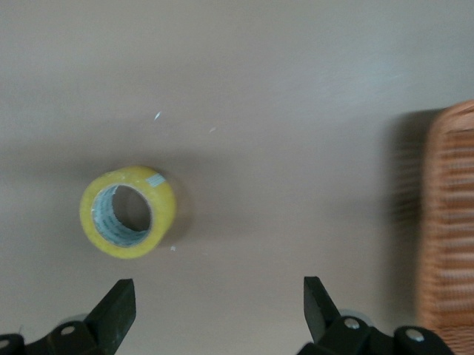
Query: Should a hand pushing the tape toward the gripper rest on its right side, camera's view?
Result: No
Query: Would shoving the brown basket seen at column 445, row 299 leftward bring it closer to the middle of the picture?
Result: Yes
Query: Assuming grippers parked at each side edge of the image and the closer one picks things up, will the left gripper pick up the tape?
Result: Yes
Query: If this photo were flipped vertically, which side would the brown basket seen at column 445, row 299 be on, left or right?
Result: Right
